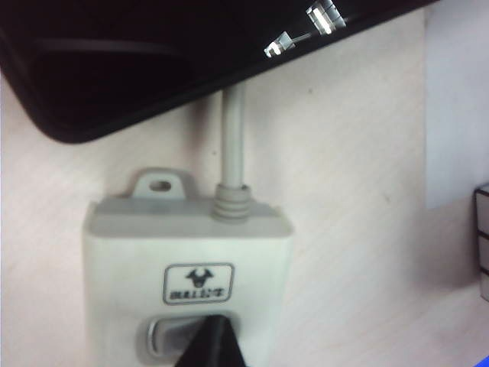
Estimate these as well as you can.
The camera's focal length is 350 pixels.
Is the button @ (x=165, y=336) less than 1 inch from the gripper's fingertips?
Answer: Yes.
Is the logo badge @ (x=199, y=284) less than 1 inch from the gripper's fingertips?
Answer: Yes.
